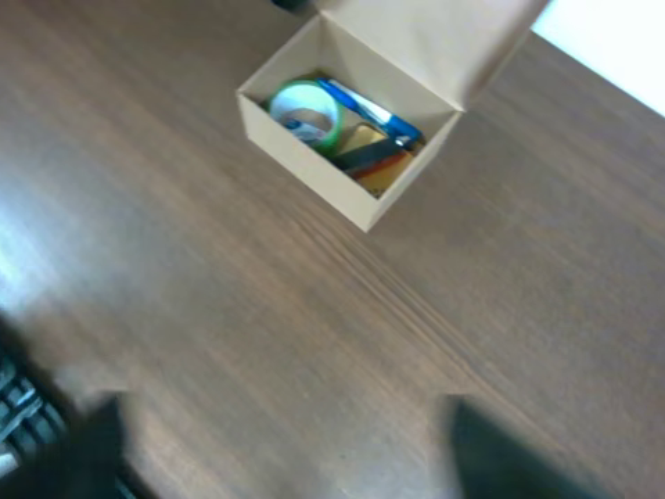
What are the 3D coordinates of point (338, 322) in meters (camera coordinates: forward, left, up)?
(0.511, -0.006, -0.082)

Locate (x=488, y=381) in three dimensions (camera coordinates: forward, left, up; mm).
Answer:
(506, -168, -144)

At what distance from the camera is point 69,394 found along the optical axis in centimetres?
46.9

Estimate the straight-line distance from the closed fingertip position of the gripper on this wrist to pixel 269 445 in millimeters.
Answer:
419

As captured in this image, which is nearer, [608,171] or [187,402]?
[187,402]

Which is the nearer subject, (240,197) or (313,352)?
(313,352)

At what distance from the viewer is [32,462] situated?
6.0 cm

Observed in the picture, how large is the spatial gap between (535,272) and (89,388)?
1.712ft

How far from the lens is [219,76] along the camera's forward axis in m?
0.581

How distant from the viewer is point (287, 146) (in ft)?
1.607

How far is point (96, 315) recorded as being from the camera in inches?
19.39

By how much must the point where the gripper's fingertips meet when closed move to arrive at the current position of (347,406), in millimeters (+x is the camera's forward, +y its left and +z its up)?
(394, -24, -135)

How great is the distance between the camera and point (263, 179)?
0.548 metres

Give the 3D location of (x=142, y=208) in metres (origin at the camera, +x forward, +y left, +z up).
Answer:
(0.528, 0.233, 0.050)

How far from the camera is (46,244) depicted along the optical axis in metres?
0.509

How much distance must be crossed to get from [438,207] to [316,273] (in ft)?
0.551

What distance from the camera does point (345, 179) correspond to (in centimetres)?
45.1

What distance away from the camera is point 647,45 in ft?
1.803

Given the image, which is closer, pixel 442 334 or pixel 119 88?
pixel 442 334

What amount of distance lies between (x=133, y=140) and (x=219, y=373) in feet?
1.021

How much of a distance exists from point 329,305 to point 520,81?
387mm

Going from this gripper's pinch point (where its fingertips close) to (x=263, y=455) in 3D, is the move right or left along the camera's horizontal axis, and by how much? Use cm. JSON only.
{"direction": "left", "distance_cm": 6.3}

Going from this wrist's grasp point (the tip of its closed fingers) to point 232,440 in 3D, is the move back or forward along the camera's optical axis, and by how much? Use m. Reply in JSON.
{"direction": "forward", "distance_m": 0.376}

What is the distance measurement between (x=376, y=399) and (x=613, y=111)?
1.544 ft

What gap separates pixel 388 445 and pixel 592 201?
14.79 inches
